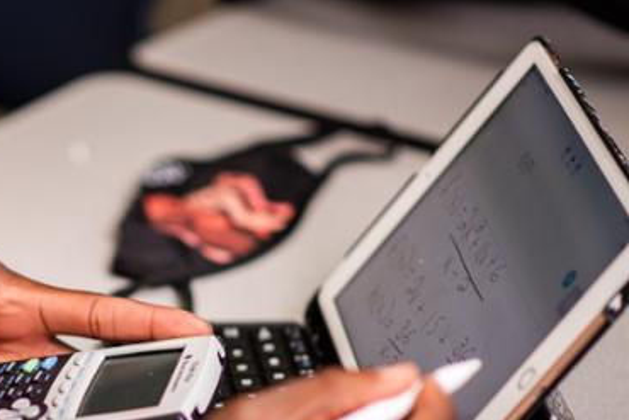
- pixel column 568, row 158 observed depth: 78.1 cm
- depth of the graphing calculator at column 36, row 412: 77.6 cm
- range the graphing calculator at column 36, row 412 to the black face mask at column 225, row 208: 30.8 cm
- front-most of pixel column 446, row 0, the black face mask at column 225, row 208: the black face mask at column 225, row 208
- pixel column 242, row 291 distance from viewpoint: 97.5 cm
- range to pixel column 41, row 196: 107.1 cm
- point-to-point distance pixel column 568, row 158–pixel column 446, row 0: 64.6 cm
